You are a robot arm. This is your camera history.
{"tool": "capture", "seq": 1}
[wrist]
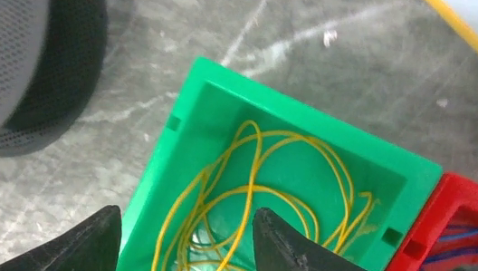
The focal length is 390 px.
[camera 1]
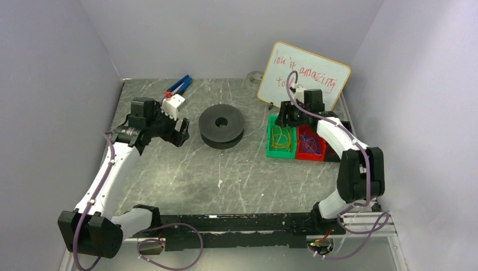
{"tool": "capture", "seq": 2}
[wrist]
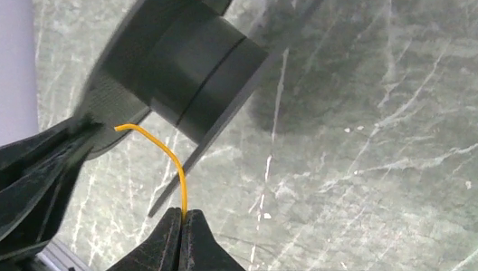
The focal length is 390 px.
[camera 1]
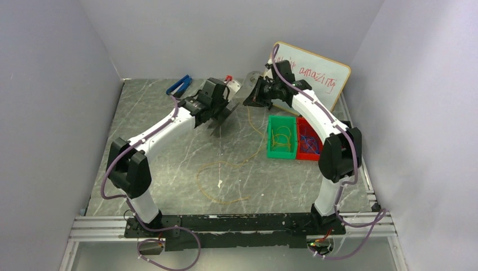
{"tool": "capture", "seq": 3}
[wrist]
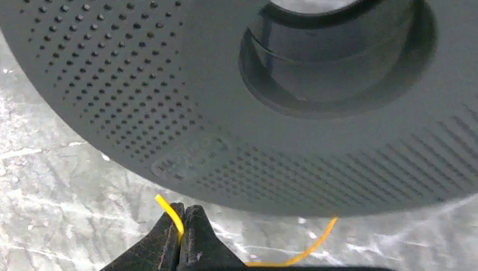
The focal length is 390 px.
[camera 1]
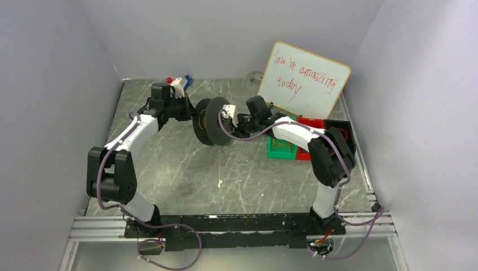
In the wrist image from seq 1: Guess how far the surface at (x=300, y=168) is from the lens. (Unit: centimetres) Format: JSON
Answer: {"value_cm": 25.3}
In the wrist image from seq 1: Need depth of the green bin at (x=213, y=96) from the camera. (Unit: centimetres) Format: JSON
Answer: {"value_cm": 20.2}
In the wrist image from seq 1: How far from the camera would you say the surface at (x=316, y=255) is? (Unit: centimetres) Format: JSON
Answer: {"value_cm": 9.2}
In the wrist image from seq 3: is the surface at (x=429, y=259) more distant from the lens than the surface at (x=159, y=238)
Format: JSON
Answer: {"value": true}
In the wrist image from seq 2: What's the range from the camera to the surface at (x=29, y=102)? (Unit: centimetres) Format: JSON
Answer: {"value_cm": 69.5}
